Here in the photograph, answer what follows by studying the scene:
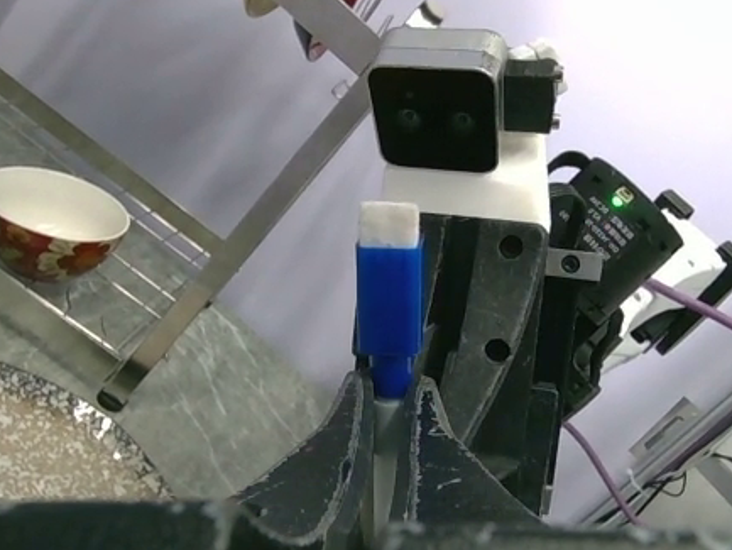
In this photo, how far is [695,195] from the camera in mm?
791

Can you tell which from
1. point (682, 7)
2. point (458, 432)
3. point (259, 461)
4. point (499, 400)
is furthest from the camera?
point (682, 7)

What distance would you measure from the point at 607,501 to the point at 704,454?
0.450ft

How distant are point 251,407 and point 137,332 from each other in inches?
5.40

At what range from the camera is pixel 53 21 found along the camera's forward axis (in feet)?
2.958

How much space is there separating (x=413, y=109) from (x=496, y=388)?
0.301 feet

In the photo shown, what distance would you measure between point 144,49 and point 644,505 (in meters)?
0.856

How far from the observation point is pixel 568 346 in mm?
221

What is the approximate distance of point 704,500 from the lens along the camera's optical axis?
814 millimetres

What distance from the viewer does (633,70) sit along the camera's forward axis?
77.9 cm

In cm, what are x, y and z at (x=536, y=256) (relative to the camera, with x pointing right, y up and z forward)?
(5.1, 0.5, 19.3)

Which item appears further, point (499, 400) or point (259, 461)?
point (259, 461)

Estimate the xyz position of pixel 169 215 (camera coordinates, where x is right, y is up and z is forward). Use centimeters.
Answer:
(-22.8, 6.8, 80.2)

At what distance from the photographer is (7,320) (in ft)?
1.845

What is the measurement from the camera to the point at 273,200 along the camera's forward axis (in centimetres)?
51.5

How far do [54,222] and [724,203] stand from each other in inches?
29.17

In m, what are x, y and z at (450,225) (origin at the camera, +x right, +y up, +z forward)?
(0.027, 0.015, 0.209)

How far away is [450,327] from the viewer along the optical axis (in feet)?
0.641

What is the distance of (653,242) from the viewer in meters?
0.262

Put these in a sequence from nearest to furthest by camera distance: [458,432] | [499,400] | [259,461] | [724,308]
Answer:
[458,432], [499,400], [259,461], [724,308]

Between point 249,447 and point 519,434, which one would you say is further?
point 249,447

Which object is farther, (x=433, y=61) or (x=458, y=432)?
(x=433, y=61)

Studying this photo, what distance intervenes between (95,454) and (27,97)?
47.6 centimetres
